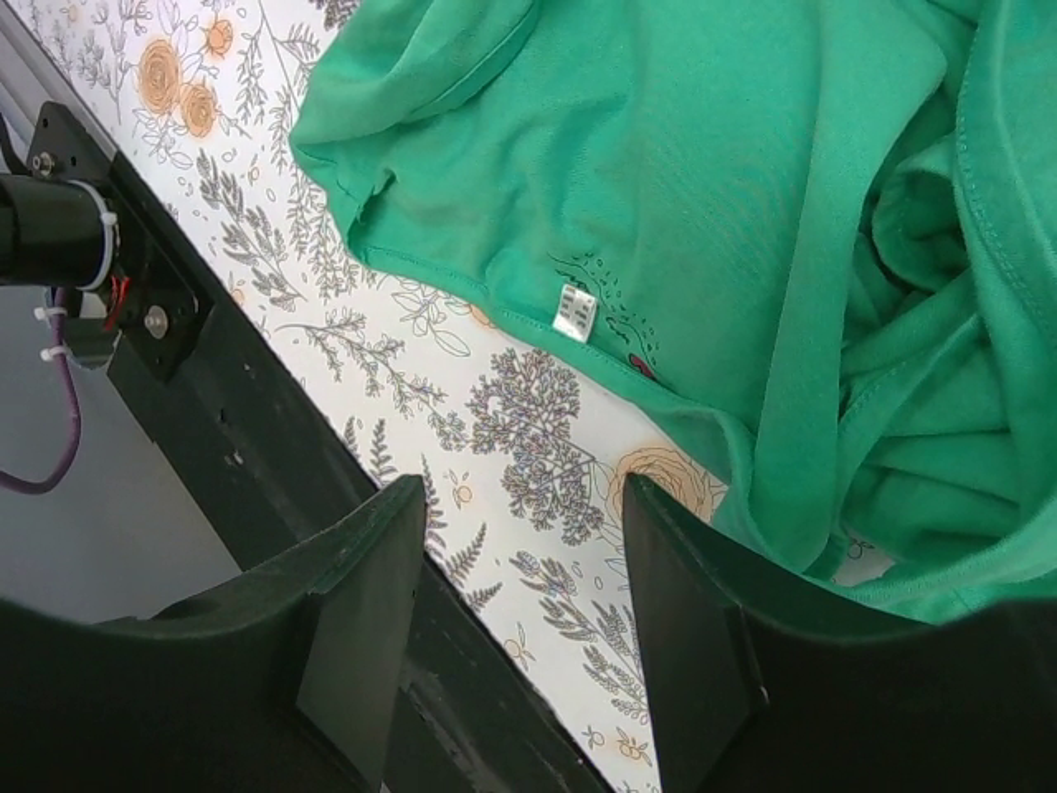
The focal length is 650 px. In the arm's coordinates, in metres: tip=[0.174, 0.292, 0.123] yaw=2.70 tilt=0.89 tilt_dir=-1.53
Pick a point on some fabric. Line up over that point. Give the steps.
Fabric: pixel (798, 194)
Spot straight below the gripper: (656, 432)
Gap right in the image ≈ 0.051 m
Gap up in the image ≈ 0.068 m
Image right, in the arm's axes = (cos(yaw), sin(yaw)) = (cos(2.70), sin(2.70)) = (-0.904, 0.427)
Image up, in the arm's axes = (-sin(yaw), cos(yaw)) = (-0.427, -0.904)
Move = gap right × image right + gap up × image up = 0.051 × (-0.904, 0.427) + 0.068 × (-0.427, -0.904) = (-0.075, -0.040) m
Target = tip + move = (0.174, 0.292) + (-0.075, -0.040) = (0.099, 0.252) m
Distance to move = √((-0.075)² + (-0.040)²) = 0.085 m
Lined up already (within 0.02 m)? 0.085 ≥ 0.02, so no
